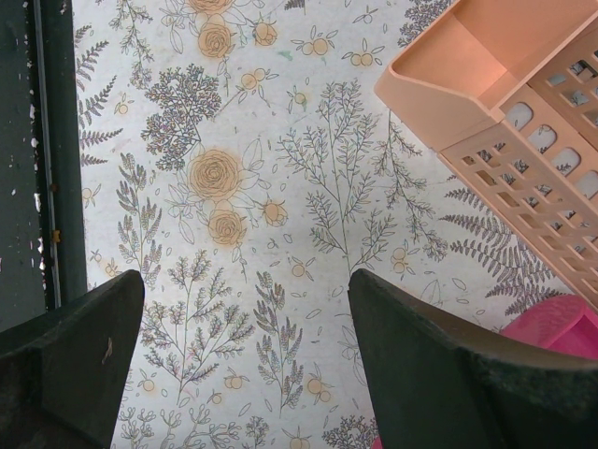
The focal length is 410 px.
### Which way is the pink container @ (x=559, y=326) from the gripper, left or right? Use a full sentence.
To reach the pink container @ (x=559, y=326), the hand has to go right.

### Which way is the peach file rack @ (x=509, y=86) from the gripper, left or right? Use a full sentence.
To reach the peach file rack @ (x=509, y=86), the hand has to go right.

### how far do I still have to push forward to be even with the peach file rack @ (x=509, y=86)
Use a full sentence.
The approach-axis offset between the TCP and the peach file rack @ (x=509, y=86) is 12.7 cm.

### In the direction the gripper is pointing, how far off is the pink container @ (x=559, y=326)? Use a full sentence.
Projected onto the approach axis, the distance from the fingertips to the pink container @ (x=559, y=326) comes to 3.3 cm.

